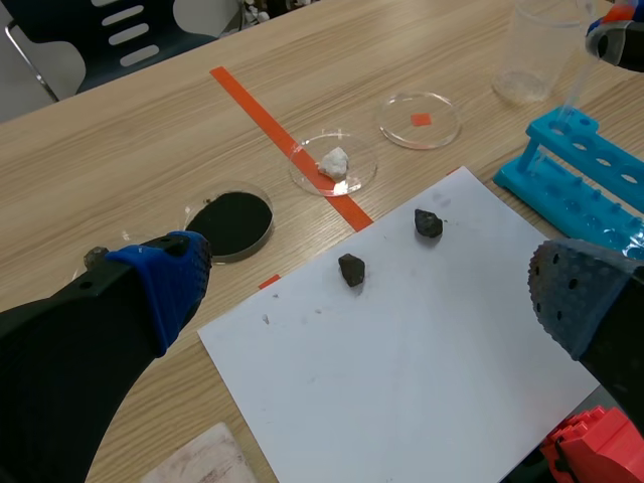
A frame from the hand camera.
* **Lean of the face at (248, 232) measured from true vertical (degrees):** 86
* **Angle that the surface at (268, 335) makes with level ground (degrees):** 0
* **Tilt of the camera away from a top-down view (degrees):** 34
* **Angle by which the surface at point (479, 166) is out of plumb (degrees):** 90
